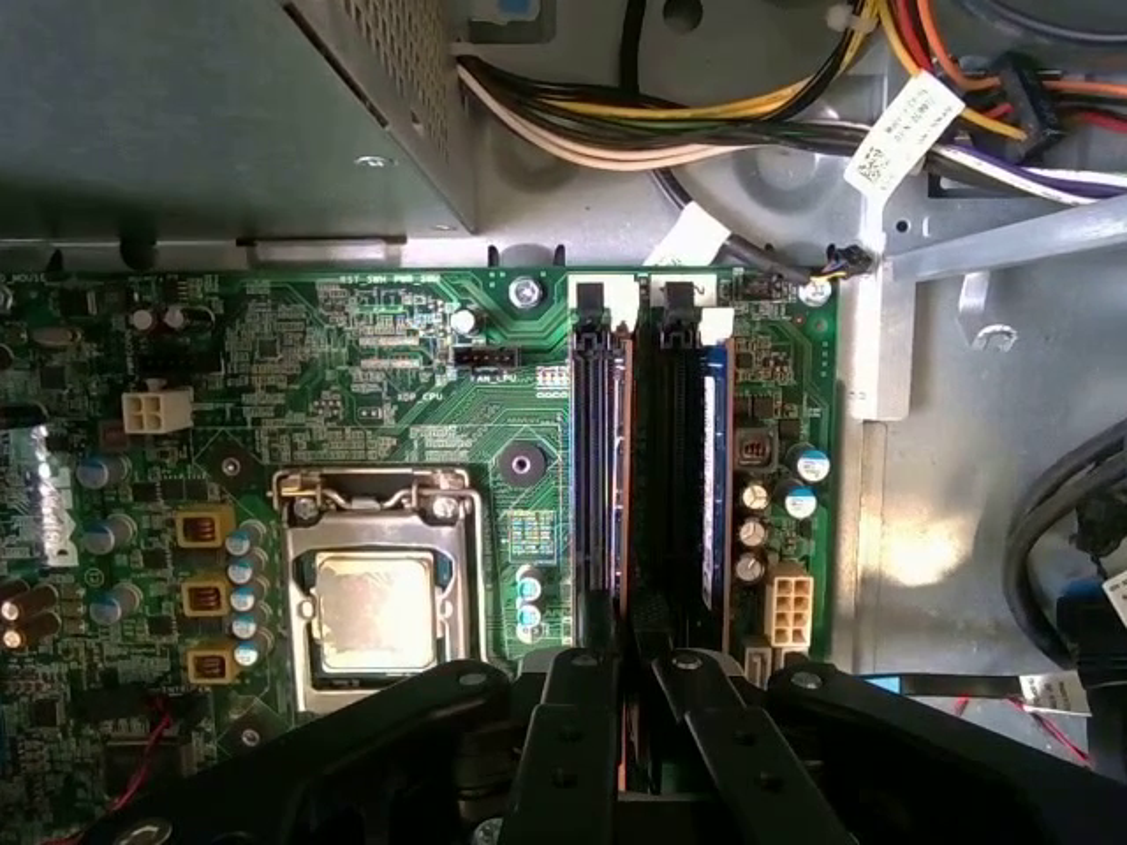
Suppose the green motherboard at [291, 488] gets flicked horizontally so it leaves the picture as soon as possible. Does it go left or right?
left
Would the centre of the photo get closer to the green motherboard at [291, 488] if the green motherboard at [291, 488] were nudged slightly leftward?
no
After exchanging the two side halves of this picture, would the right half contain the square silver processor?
yes
